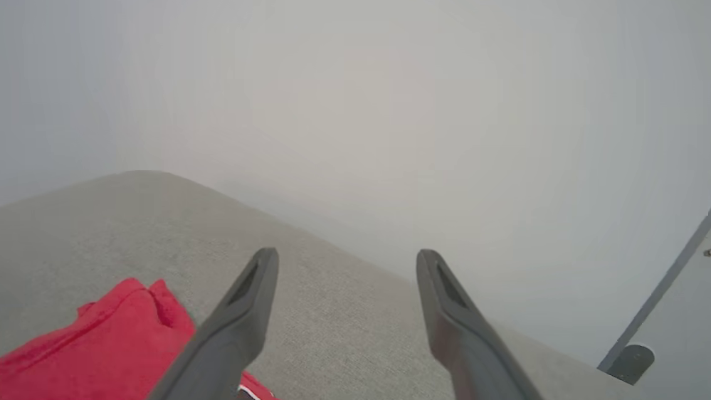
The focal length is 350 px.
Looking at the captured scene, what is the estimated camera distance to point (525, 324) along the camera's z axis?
1.912 feet

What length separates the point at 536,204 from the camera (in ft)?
1.66

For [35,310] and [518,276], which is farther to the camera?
[518,276]

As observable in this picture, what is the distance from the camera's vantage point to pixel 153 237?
438 millimetres

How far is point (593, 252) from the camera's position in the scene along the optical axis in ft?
1.62

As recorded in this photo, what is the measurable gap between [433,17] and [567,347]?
0.54m

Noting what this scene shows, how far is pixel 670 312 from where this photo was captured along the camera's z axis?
521mm

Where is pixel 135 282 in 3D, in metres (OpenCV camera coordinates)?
(-0.190, 0.072, 0.295)

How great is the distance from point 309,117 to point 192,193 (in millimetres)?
235

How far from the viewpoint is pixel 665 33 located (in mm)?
373

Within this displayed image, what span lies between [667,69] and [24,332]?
0.69 metres

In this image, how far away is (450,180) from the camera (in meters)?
0.55

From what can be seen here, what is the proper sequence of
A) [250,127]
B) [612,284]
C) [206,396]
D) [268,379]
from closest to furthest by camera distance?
[206,396]
[268,379]
[612,284]
[250,127]

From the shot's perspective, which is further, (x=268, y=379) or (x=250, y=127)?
(x=250, y=127)

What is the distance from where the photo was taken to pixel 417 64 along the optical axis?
0.51 meters

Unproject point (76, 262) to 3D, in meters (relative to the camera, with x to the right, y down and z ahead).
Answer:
(-0.312, 0.071, 0.376)

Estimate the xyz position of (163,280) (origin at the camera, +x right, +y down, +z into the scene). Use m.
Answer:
(-0.191, 0.081, 0.341)

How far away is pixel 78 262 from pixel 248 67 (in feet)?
1.34

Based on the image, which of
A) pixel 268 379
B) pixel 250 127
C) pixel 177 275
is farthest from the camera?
pixel 250 127

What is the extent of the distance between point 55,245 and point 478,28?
0.59 m

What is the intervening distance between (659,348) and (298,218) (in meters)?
0.65

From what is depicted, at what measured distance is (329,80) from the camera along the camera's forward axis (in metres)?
0.58

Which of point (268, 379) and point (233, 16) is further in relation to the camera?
point (233, 16)
